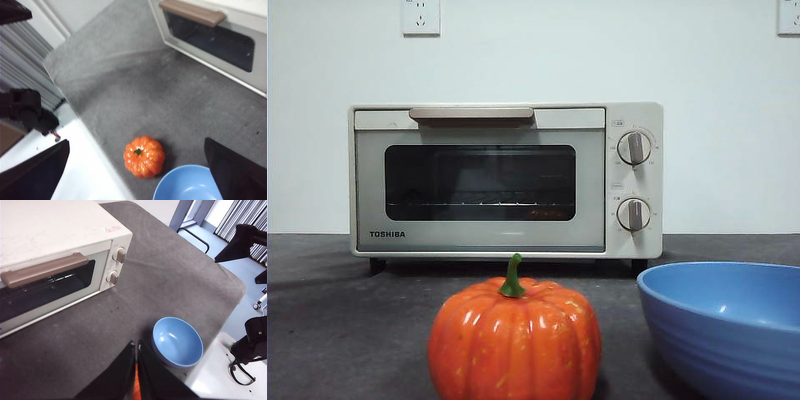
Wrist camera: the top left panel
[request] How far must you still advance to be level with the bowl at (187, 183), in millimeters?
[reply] Around 156 mm
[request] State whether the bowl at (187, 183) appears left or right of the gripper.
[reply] Right
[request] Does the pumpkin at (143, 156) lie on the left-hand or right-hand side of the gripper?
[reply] Right
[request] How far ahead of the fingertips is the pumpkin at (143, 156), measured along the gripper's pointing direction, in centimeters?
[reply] Around 19.0 cm
